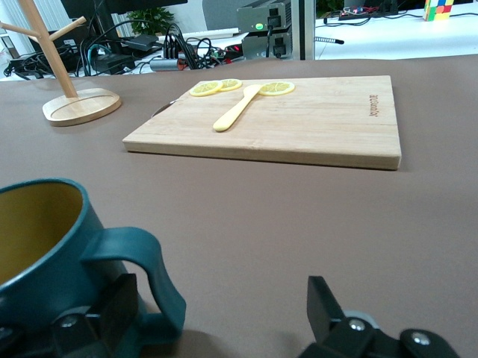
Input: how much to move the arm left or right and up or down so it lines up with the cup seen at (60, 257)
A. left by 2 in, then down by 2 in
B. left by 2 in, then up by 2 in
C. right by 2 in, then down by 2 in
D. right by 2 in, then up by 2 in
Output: B.
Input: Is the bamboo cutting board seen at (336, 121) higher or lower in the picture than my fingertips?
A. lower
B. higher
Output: B.
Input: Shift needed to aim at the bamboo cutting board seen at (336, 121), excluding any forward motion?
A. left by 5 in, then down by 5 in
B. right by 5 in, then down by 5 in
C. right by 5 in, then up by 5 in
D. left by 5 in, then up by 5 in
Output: C.
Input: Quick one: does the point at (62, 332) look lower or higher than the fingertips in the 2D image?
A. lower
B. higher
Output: A.
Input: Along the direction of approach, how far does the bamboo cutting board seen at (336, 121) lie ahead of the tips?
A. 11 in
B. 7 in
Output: B.
